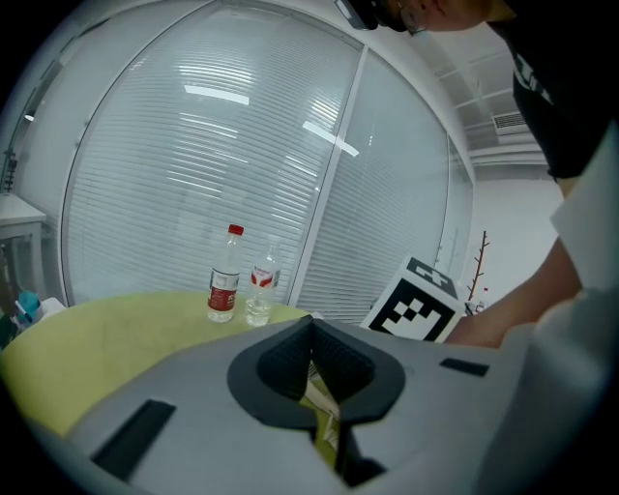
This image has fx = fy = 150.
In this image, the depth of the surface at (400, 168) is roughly 68.2 cm.
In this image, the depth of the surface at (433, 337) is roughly 8.1 cm.
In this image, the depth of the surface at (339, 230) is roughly 59.0 cm.
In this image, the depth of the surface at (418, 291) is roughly 9.5 cm.
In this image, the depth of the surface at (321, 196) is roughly 52.4 cm.
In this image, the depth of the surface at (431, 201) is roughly 84.6 cm.
